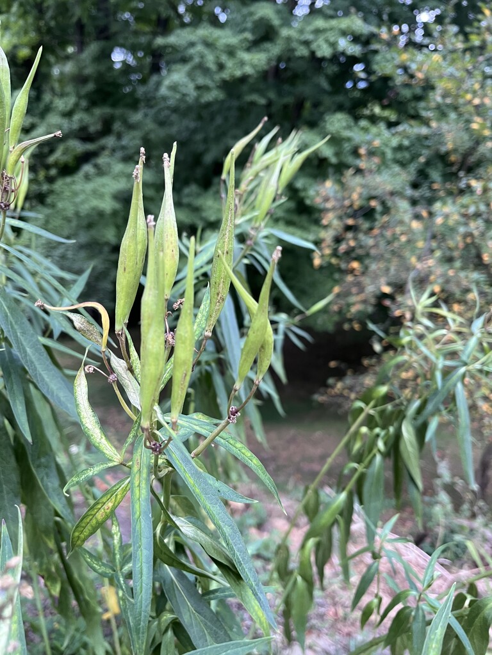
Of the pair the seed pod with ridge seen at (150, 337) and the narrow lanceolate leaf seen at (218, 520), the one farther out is the narrow lanceolate leaf.
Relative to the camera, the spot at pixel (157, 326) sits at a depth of 0.185 m.
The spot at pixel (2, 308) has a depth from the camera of 0.317 m.
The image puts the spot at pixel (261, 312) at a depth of 0.204 m.
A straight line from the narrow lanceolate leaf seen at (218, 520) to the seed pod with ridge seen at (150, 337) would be 0.079 m long.
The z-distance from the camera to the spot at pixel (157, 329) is 0.185 m.
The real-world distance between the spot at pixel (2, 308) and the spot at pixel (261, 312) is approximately 0.182 m.
